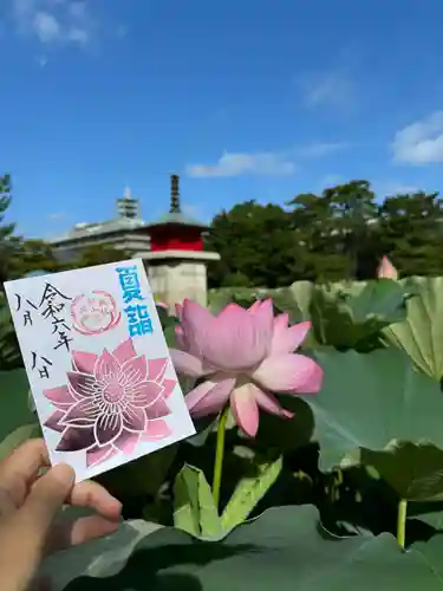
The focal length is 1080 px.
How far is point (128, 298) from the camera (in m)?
1.32
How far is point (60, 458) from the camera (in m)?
1.26
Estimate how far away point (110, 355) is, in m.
1.30
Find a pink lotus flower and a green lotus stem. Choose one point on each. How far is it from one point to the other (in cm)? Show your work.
Pink lotus flower: at (242, 361), depth ≈ 148.0 cm
Green lotus stem: at (220, 455), depth ≈ 152.2 cm
Difference in the image plane ≈ 13.9 cm
Depth difference = 152.2 - 148.0 = 4.2 cm
Total distance = √(difference in the image plane² + depth difference²) = √(13.9² + 4.2²) = 14.5 cm
